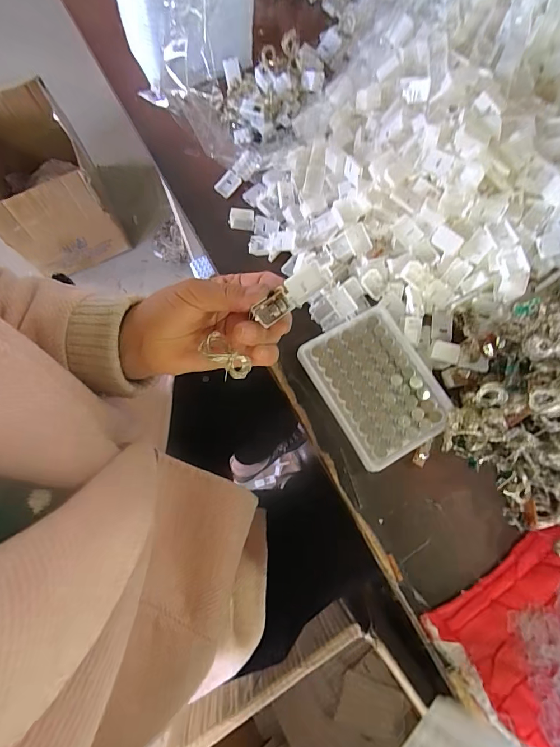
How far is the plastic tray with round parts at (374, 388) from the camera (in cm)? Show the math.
Edge pixels: (339, 325), (416, 449)
Actual size ≈ 13.7 cm
Size in the image = sqrt((416 - 339)^2 + (449 - 325)^2) = 146 px
Focal length ≈ 390 px
Distance from the camera = focal length * actual size / size in the image = 390 * 13.7 / 146 = 36.6 cm
